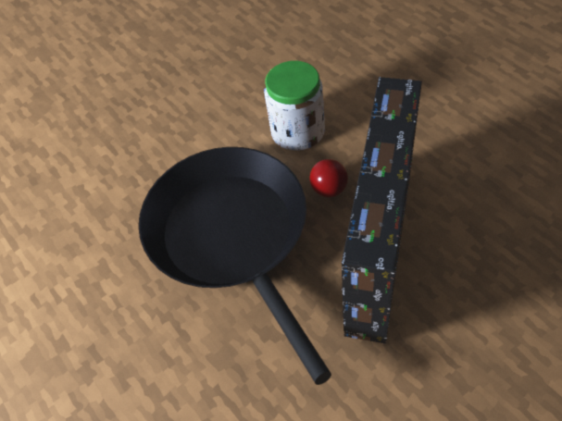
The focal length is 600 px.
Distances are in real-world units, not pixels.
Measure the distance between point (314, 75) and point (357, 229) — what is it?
0.333 m

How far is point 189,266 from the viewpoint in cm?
86.2

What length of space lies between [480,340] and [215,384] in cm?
34.1

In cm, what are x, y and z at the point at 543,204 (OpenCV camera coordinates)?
(37.9, -0.8, 86.5)

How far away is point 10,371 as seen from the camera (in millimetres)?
805

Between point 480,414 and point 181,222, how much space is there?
1.587 feet

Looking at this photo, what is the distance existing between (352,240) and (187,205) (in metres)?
0.362

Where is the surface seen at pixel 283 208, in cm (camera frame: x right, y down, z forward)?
(0.4, -0.3, 90.2)

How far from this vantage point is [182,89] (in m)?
1.070

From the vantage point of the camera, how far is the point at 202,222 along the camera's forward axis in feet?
2.960

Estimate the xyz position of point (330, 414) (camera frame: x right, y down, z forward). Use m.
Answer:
(0.059, 0.247, 0.732)

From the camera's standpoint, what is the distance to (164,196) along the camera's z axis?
2.985ft

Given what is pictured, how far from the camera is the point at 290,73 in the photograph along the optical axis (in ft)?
2.941

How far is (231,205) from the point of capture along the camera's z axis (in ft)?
2.999

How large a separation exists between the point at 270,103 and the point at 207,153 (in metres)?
0.124

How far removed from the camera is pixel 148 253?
834mm

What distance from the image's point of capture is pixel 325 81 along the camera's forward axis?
1046mm
